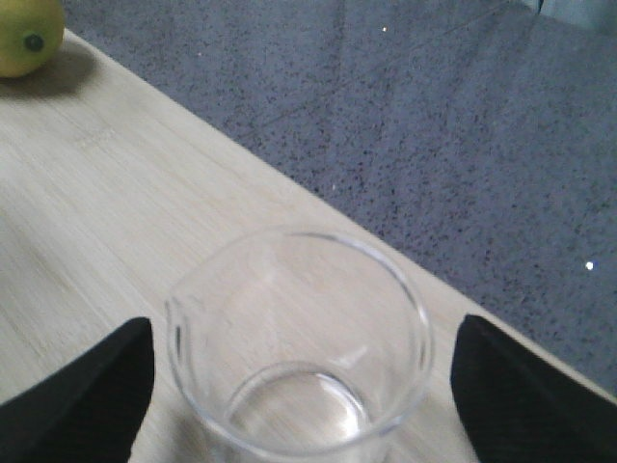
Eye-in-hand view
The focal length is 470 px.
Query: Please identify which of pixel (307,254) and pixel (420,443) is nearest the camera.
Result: Pixel (420,443).
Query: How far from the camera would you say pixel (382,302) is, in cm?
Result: Around 16.6 centimeters.
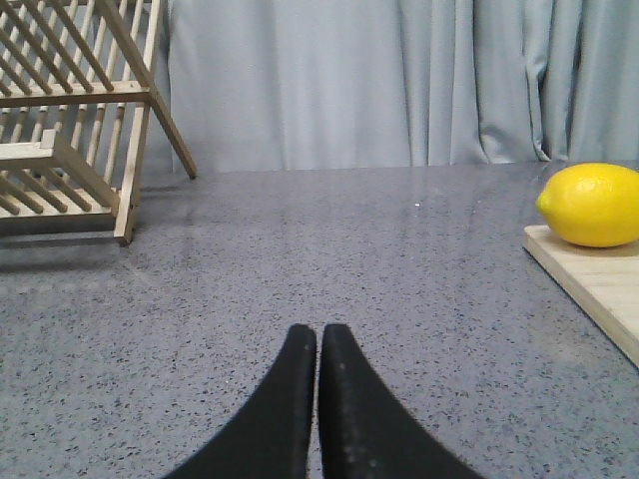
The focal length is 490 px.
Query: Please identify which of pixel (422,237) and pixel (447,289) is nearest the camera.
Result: Pixel (447,289).
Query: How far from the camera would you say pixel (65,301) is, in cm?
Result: Around 38.2 centimeters.
